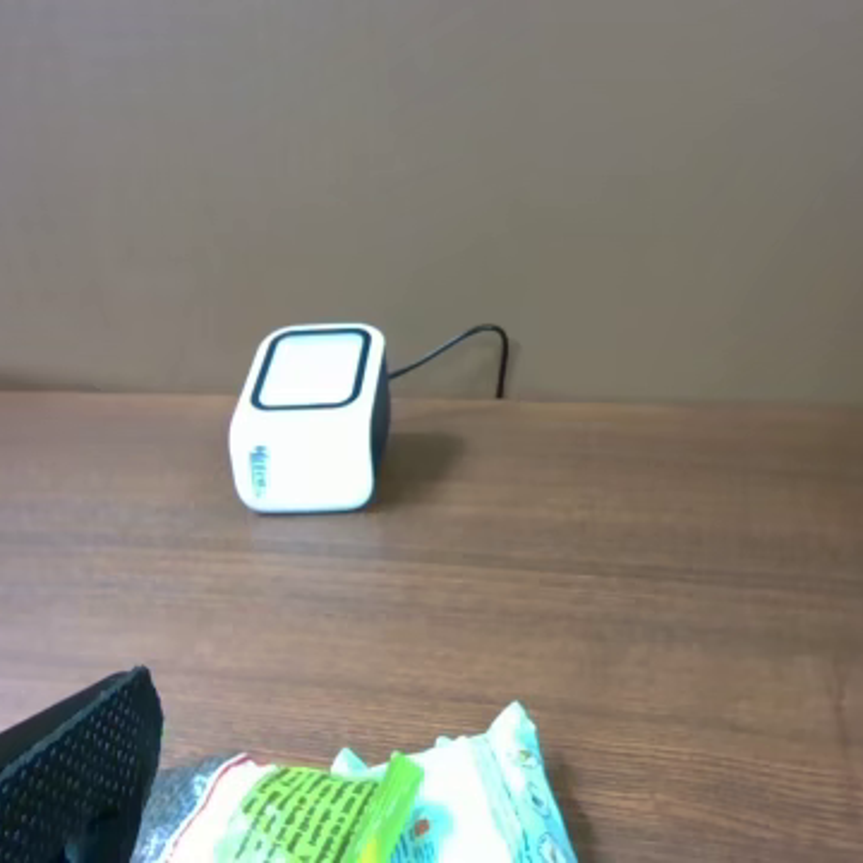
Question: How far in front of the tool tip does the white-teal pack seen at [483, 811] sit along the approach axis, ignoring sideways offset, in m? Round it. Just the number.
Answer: 0.11

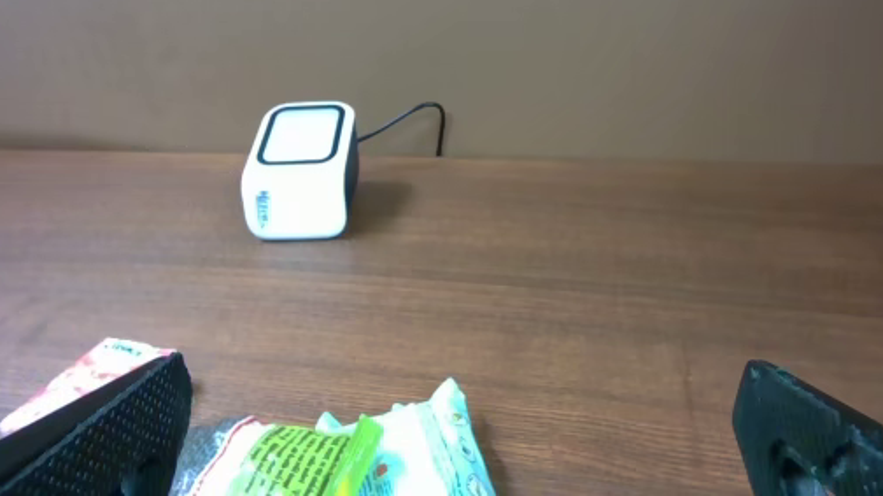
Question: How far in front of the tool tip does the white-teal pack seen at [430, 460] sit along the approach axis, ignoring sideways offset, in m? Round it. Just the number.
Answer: 0.11

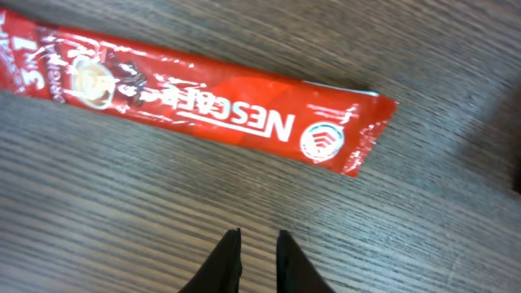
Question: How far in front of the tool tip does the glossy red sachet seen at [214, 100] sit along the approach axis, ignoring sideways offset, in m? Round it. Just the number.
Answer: 0.02

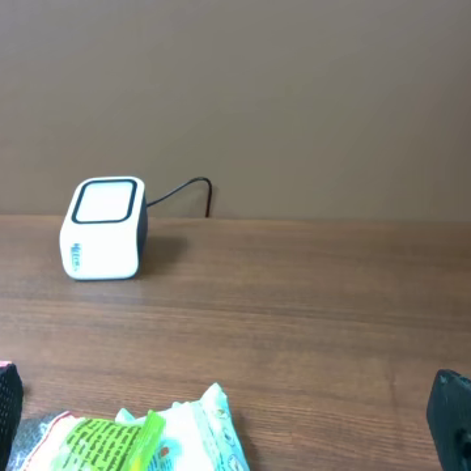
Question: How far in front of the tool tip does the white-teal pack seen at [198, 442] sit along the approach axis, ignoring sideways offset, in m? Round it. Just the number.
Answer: 0.11

